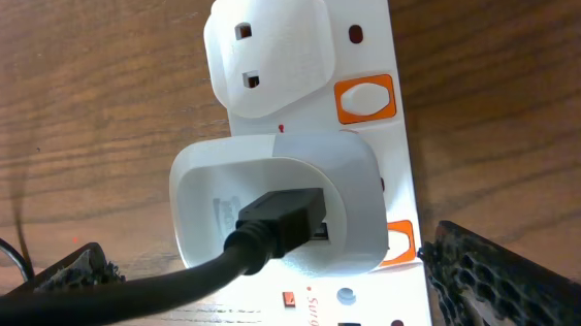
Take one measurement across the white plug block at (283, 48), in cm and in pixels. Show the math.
Physical size ≈ 4.6 cm
Edges: (210, 61), (331, 40)
Size in the image = sqrt((331 - 210)^2 + (61 - 40)^2) = 123 px
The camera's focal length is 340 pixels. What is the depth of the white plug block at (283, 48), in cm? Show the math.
Depth = focal length * physical size / size in the image = 340 * 4.6 / 123 = 12.7 cm
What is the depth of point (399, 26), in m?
0.137
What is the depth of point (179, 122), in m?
0.170
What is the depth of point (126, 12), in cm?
17.3
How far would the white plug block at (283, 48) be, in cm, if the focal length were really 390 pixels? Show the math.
Depth = focal length * physical size / size in the image = 390 * 4.6 / 123 = 14.6 cm
